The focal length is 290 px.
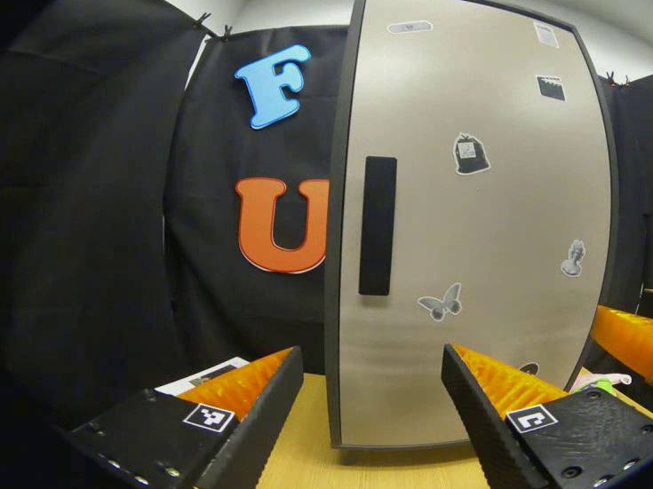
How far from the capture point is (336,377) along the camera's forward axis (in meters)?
0.304

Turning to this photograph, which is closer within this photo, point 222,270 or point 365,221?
point 365,221

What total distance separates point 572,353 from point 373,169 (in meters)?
0.389

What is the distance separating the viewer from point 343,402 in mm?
310

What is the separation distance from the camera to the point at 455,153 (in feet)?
0.852

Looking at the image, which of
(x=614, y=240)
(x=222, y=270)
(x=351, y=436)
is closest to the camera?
(x=614, y=240)

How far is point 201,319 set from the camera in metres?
0.845

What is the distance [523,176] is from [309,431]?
0.666 m

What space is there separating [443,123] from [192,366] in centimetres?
108.3

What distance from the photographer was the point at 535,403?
0.231 feet

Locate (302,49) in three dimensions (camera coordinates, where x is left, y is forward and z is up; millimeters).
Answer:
(120, 741, 731)

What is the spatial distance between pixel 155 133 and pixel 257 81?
0.377m

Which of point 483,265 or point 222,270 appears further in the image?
point 222,270

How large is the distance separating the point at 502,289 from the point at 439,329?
87mm

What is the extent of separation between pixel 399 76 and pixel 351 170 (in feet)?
0.460

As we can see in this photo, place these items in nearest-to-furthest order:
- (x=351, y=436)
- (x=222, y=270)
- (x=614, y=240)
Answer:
1. (x=614, y=240)
2. (x=351, y=436)
3. (x=222, y=270)

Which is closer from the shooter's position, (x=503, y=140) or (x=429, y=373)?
(x=503, y=140)

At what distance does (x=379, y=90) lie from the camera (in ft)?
0.866

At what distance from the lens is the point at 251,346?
2.669ft

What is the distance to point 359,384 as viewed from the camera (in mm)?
303

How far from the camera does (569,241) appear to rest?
24.6 centimetres

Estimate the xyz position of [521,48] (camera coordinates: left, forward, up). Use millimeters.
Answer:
(-248, 225, 304)

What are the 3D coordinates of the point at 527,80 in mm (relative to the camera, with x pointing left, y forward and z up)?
(-241, 232, 236)
